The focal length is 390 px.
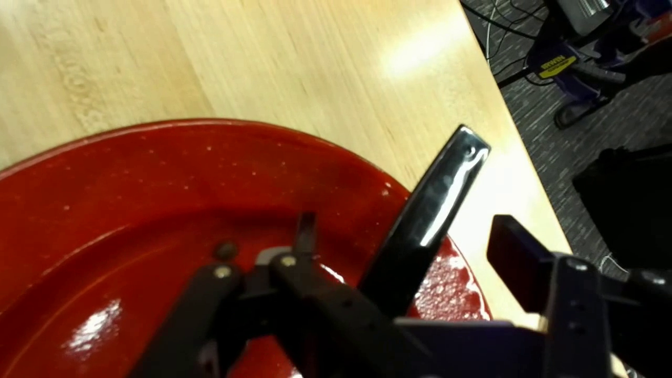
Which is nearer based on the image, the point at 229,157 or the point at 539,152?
the point at 229,157

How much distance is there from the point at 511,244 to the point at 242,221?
4.35 inches

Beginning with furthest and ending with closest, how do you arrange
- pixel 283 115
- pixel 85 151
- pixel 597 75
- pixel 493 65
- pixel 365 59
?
pixel 493 65 → pixel 597 75 → pixel 365 59 → pixel 283 115 → pixel 85 151

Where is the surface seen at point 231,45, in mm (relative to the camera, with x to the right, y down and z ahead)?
(-51, -70, 190)

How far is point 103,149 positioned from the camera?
0.453ft

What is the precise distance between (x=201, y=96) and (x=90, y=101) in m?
0.045

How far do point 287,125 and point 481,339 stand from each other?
0.448ft

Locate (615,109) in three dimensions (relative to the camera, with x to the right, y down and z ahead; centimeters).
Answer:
(140.2, -39.8, 194.1)

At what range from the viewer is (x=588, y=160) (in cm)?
179.9

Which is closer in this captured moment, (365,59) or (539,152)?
(365,59)

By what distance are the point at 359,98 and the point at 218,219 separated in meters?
0.101

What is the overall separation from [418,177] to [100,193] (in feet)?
0.504

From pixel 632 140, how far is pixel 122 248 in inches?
95.49

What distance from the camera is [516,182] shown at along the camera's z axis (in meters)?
0.245

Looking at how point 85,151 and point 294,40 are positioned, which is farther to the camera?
point 294,40

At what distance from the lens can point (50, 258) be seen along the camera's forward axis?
0.136 metres

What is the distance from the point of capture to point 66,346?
0.144 meters

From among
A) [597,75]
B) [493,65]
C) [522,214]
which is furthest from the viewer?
[493,65]

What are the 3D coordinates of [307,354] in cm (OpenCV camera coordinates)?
(-0.7, 4.3, 10.0)

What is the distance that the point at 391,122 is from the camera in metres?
0.217

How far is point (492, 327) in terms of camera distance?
0.307 feet

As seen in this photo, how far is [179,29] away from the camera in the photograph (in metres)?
0.181

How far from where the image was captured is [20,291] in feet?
0.436
